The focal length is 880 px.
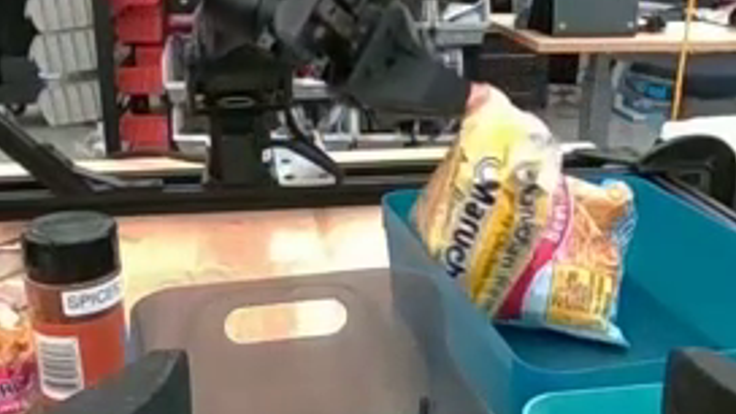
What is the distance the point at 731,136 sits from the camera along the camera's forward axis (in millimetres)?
2078

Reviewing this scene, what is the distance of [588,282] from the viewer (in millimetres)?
496

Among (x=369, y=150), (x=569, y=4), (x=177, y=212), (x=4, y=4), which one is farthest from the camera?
(x=4, y=4)

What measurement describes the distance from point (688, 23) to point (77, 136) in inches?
81.10

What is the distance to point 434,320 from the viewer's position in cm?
40.2

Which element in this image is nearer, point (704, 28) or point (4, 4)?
point (704, 28)

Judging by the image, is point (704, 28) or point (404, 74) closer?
point (404, 74)

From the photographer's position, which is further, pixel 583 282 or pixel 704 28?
pixel 704 28

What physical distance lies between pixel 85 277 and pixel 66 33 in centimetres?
271.3

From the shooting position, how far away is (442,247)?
0.486 metres

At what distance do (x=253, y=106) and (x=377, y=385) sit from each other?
36.8 cm

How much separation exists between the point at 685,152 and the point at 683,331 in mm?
309

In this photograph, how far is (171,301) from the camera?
38.7 centimetres

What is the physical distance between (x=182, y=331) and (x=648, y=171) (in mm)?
532

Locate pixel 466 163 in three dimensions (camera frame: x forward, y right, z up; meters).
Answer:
(0.487, 0.054, 0.023)

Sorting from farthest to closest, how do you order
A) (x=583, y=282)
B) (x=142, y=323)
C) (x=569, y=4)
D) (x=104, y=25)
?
(x=104, y=25) > (x=569, y=4) > (x=583, y=282) > (x=142, y=323)

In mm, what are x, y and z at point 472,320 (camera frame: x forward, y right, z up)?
(375, 44, -49)

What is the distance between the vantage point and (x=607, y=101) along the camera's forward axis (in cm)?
273.8

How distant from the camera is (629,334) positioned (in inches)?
20.86

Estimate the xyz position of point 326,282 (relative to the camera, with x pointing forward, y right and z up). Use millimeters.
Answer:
(406, -20, -36)

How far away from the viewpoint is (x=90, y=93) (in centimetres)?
295.3

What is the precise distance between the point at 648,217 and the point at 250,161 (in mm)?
329

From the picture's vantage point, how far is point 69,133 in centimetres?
312.6
